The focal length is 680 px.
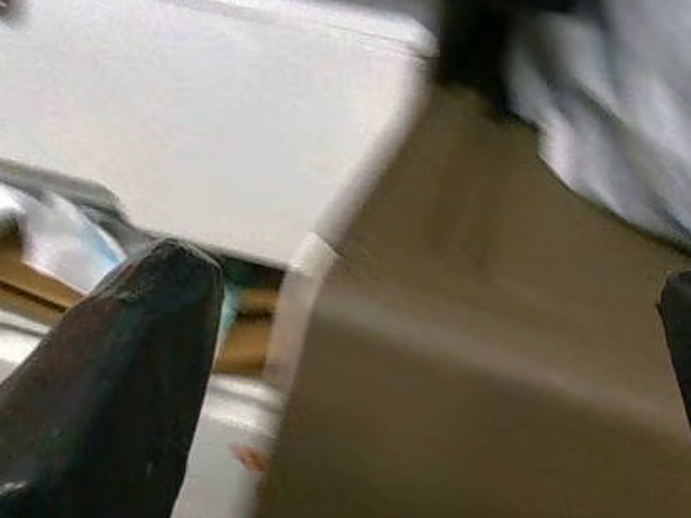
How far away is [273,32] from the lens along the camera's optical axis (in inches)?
12.75

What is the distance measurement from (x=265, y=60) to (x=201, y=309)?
26.8 centimetres

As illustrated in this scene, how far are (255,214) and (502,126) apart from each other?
15.0 centimetres

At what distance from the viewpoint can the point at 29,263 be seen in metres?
0.449

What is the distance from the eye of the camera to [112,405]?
6.4 centimetres

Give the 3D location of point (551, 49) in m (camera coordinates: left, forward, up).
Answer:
(-0.099, 0.319, 0.101)

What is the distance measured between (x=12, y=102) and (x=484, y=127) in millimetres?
261

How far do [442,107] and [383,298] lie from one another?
0.152 m

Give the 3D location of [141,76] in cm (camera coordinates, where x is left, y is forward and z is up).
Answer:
(10.5, 35.6, 9.5)

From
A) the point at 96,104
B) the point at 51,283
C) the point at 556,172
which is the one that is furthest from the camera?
the point at 51,283

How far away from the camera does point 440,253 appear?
0.226m

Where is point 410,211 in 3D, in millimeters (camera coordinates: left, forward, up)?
(-23, 239, 17)

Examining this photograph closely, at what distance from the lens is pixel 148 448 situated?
7.3 centimetres

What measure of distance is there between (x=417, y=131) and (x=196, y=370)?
0.722 ft

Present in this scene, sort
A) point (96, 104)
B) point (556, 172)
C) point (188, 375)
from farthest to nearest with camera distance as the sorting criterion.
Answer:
point (96, 104)
point (556, 172)
point (188, 375)

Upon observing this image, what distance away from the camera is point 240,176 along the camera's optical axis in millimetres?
382

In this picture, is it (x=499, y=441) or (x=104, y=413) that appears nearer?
(x=104, y=413)

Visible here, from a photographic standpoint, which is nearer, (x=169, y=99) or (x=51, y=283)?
(x=169, y=99)

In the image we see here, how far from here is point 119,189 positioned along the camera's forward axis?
1.341 feet

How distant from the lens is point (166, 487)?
0.261ft

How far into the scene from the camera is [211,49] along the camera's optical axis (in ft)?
1.105

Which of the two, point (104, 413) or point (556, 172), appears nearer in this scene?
point (104, 413)

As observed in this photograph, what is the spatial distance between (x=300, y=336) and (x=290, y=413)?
0.027m
